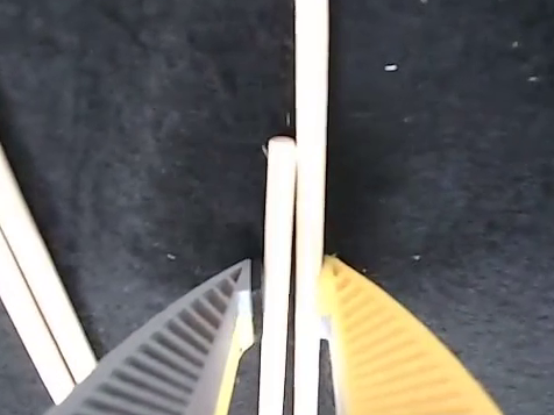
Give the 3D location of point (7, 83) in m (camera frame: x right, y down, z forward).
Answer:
(-0.053, -0.025, 0.105)

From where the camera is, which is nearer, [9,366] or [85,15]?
[85,15]

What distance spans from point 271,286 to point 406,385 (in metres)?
0.039

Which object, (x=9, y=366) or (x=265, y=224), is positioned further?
(x=9, y=366)

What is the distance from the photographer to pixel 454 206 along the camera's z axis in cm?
11.2

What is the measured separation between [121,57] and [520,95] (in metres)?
0.077

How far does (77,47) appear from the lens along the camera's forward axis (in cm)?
10.1

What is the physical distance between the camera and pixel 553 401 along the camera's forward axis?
13.5 centimetres

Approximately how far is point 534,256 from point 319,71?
63 millimetres

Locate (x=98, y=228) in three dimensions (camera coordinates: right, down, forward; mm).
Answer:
(-40, 5, 119)

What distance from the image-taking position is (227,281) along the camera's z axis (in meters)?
0.114

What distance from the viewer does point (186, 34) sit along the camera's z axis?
99 mm

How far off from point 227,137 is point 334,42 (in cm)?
2.8

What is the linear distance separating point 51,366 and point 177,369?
58 millimetres

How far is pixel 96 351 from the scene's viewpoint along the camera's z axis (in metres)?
0.135

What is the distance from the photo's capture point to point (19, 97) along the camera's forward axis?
0.106 meters

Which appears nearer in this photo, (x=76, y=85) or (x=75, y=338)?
(x=76, y=85)

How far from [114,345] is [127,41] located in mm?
75

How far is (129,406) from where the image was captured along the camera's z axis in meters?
0.084

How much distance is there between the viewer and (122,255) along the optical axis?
12.2cm

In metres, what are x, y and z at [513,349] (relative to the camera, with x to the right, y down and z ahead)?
(0.057, 0.034, 0.128)
